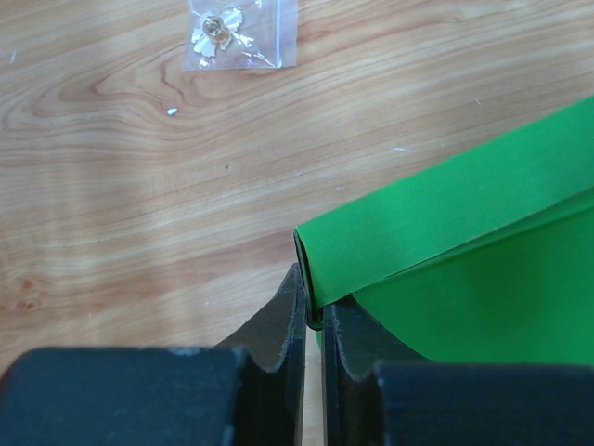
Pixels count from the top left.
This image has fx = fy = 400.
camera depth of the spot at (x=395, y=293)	17.6 cm
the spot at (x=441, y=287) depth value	17.3 cm
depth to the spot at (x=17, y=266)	21.8 cm
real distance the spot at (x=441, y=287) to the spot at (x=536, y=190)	8.5 cm
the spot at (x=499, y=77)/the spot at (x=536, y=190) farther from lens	The spot at (x=499, y=77)
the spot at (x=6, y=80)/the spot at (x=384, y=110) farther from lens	The spot at (x=6, y=80)
